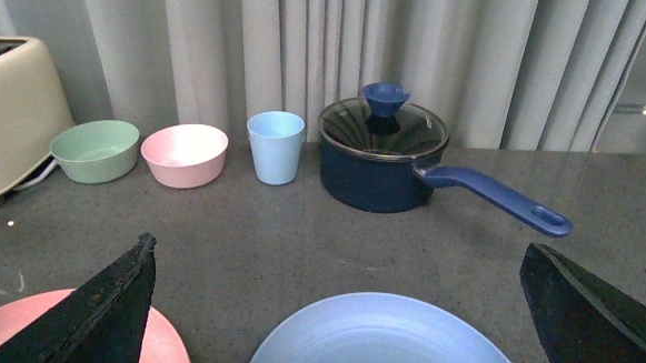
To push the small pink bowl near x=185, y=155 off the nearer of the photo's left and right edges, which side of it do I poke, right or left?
right
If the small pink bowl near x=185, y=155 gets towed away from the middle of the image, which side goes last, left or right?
right
